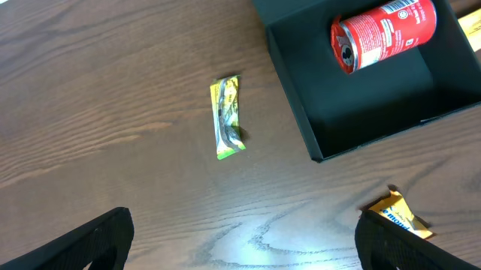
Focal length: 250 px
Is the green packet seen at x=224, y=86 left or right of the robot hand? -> left
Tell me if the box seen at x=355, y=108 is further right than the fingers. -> yes
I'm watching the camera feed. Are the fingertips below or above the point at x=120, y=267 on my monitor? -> above
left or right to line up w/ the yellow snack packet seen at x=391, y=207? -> right
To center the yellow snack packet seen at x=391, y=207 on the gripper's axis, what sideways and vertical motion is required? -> 196 mm to the right / 152 mm down
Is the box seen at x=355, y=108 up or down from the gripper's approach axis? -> down
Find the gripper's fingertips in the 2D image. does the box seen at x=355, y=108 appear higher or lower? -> higher
